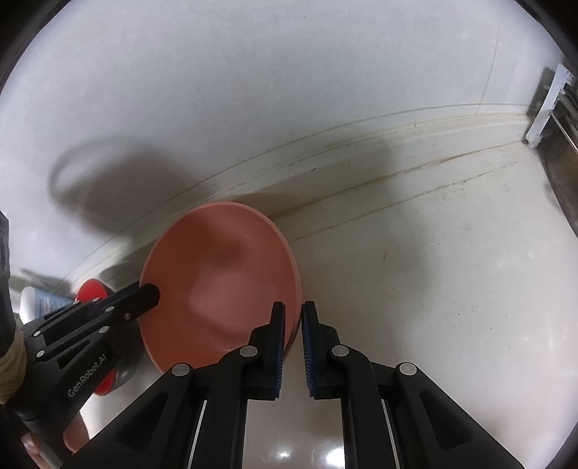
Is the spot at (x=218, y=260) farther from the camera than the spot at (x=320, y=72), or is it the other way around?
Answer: spot at (x=218, y=260)
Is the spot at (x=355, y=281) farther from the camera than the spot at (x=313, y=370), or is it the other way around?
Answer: spot at (x=355, y=281)
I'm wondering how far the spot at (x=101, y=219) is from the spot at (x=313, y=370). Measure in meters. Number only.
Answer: 0.204
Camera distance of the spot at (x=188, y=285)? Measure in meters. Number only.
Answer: 0.160
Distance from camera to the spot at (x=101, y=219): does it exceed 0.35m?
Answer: Nope.
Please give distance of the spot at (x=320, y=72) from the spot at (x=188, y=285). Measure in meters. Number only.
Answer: 0.176
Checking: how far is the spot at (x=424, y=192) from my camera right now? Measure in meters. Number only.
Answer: 0.175
